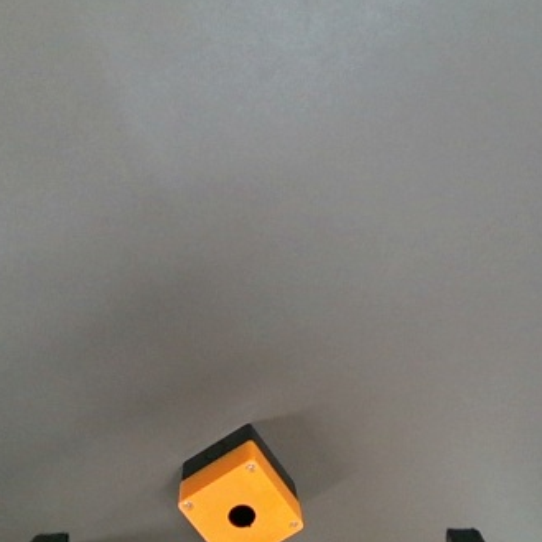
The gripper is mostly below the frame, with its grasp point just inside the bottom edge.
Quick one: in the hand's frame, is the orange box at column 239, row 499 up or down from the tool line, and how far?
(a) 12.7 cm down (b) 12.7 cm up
a
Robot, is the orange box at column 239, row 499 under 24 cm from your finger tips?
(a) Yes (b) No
b
